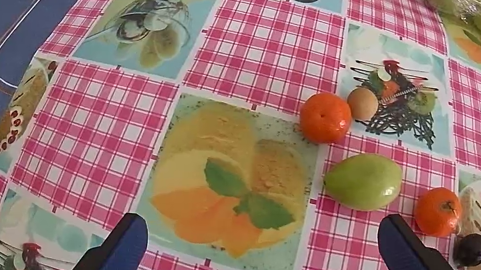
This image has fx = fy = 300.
- For my lab report, what is the width of the green fruit at (365, 181)?
[A] 2.7 inches
[B] 0.8 inches
[C] 1.5 inches
[D] 5.0 inches
- C
- Based on this photo, what's the distance between the tan round fruit at (363, 102) and the green fruit at (365, 181)?
[A] 1.3 inches
[B] 2.7 inches
- B
